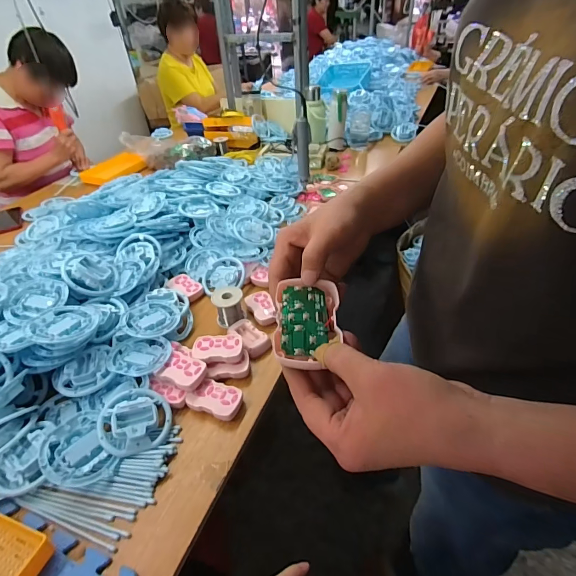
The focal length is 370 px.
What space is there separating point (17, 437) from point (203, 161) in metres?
0.993

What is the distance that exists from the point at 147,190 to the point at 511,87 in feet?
3.123

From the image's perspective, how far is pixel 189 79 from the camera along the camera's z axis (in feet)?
6.866

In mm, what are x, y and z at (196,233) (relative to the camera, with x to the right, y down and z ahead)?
(-234, -138, 933)

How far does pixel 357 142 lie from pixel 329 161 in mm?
218

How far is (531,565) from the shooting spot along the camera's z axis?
3.305ft

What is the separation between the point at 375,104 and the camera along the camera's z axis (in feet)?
5.550

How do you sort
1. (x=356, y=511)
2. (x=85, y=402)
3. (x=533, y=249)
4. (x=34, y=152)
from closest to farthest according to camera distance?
(x=533, y=249) → (x=85, y=402) → (x=356, y=511) → (x=34, y=152)

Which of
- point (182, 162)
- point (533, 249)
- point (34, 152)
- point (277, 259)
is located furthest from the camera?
point (34, 152)

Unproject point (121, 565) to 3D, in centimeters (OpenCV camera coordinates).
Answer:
(-19.9, 33.2, 43.0)

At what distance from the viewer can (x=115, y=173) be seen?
1382mm

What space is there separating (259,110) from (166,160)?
495mm

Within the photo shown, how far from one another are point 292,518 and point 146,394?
0.764m

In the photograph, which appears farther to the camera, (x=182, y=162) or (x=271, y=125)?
(x=271, y=125)

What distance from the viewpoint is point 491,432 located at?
20.3 centimetres

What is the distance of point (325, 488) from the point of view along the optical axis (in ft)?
3.586

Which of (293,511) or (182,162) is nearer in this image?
(293,511)

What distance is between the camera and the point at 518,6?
0.256 metres

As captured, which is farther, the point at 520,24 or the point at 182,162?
the point at 182,162

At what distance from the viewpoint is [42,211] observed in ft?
3.877

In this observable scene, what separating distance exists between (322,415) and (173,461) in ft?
1.236

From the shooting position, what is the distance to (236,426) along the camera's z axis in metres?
0.570

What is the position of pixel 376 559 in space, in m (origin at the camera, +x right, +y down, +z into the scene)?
(0.243, 0.744, 0.994)
